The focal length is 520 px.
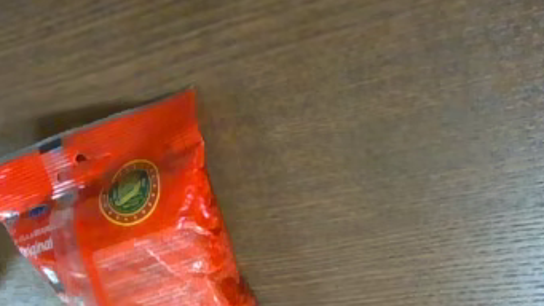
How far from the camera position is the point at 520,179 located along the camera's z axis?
0.203 m

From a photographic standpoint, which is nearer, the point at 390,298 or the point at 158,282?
the point at 158,282

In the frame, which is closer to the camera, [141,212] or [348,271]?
[141,212]

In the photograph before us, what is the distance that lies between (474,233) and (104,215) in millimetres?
149

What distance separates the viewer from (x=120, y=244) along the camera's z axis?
20.5cm

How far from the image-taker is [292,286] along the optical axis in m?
0.236

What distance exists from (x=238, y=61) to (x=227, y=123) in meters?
0.027

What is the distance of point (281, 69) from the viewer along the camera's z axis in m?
0.209

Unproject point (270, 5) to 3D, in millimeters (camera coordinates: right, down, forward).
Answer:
(-1, -58, 203)

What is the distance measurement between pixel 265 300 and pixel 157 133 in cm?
9.3

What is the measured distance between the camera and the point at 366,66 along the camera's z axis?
0.664 feet

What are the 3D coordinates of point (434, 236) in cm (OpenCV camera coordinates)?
(6.5, 3.4, 21.6)

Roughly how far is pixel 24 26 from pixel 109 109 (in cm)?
5.5

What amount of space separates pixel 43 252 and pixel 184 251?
0.216 ft

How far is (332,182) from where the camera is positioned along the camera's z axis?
21.8cm

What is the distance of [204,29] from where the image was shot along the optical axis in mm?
211

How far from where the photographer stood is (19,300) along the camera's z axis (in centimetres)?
27.3

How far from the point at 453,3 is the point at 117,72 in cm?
13.9

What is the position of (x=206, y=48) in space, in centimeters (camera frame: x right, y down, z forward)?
(-2.7, -4.3, 21.3)

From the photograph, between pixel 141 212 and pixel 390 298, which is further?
pixel 390 298

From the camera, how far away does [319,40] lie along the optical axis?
20.3 centimetres
